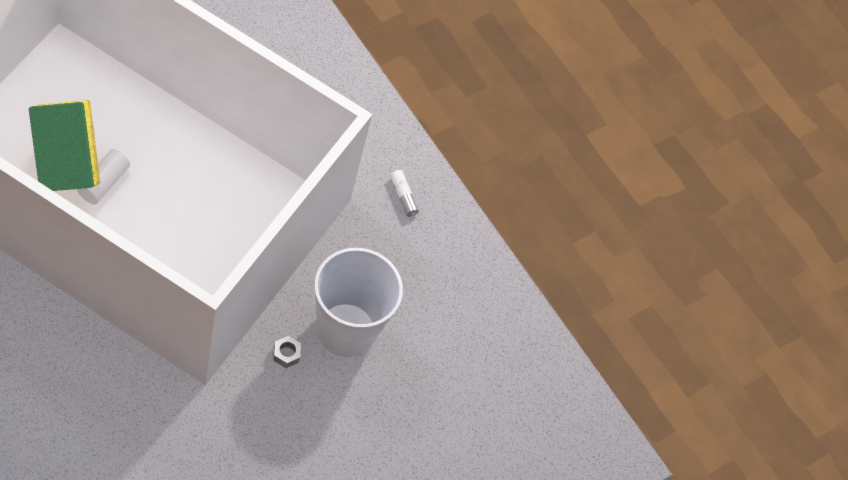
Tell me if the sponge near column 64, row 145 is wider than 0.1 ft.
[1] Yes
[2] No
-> [1] Yes
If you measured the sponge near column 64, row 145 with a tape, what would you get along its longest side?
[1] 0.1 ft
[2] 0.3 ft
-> [2] 0.3 ft
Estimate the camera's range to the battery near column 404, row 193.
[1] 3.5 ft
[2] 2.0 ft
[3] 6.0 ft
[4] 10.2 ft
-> [3] 6.0 ft
